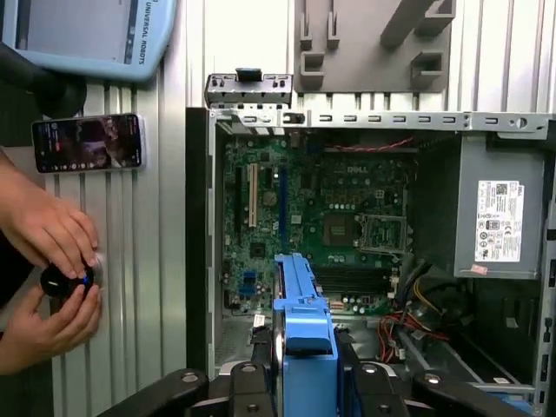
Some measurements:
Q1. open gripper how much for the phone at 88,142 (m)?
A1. 0.076

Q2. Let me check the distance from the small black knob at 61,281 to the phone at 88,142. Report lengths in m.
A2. 0.197

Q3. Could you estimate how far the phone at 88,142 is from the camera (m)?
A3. 0.487

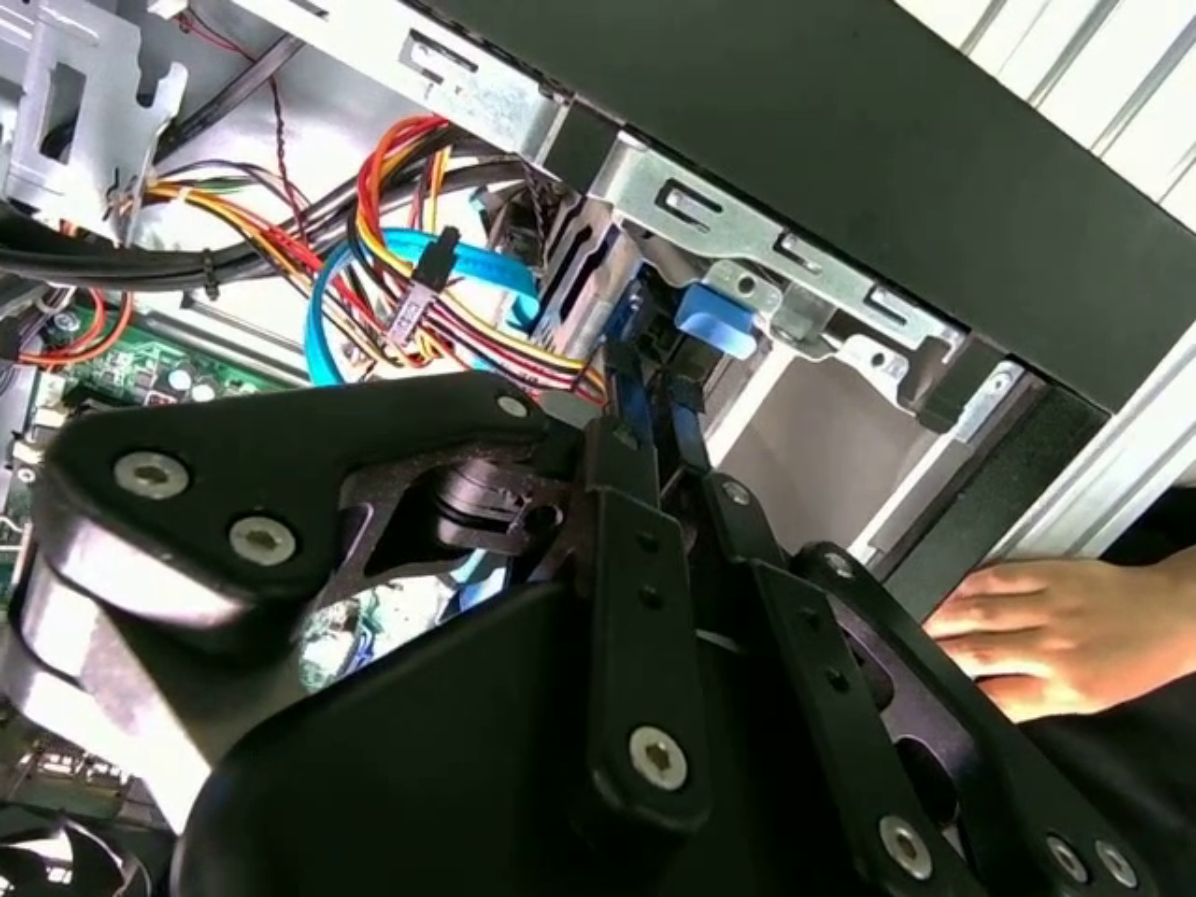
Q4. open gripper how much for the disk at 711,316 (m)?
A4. 0.010

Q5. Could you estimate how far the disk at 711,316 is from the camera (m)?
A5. 0.149

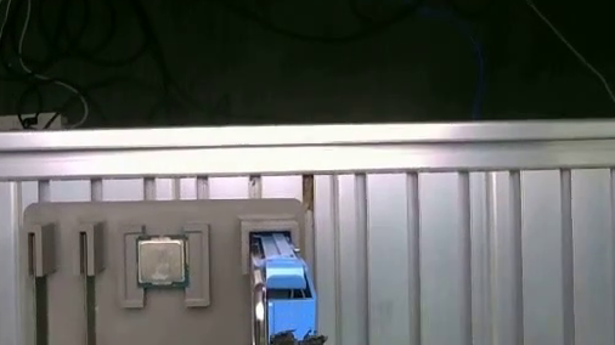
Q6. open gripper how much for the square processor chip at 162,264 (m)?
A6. 0.034

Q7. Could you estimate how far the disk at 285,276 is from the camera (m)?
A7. 0.201

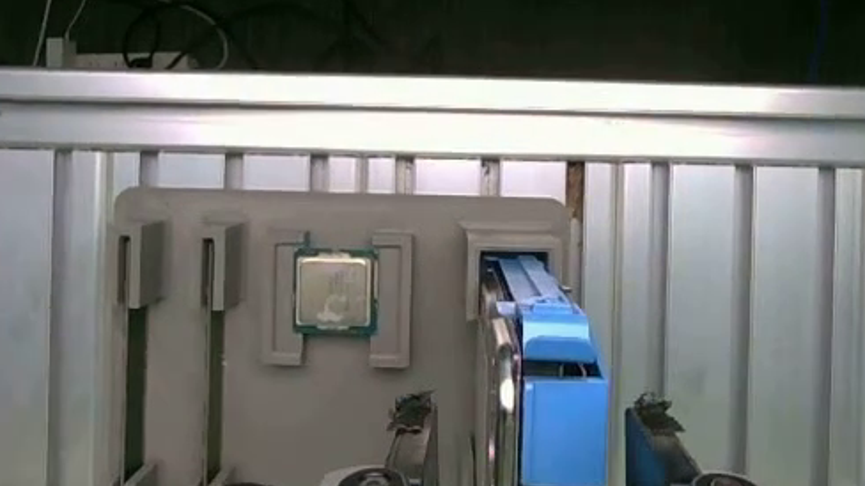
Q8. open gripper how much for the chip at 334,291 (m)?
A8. 0.037

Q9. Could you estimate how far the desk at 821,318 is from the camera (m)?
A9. 0.329

